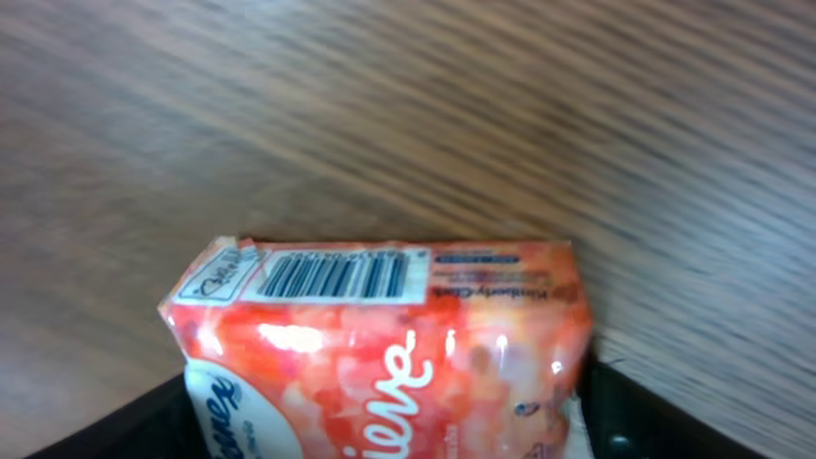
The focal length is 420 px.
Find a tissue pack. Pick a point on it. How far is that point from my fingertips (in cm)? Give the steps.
Where the fingertips would meet: pixel (403, 380), depth: about 9.5 cm
Tissue pack: pixel (381, 344), depth: about 6.5 cm
Forward = object depth - fingertip depth = 6.5 - 9.5 = -3.0 cm
Right of the fingertips: about -0.3 cm
Down from the fingertips: about -1.7 cm
Distance = sqrt(forward^2 + right^2 + down^2) = sqrt((-3.0)^2 + (-0.3)^2 + (-1.7)^2) = 3.5 cm
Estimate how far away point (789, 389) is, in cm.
9.1
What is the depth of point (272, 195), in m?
0.092
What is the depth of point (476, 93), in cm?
7.7
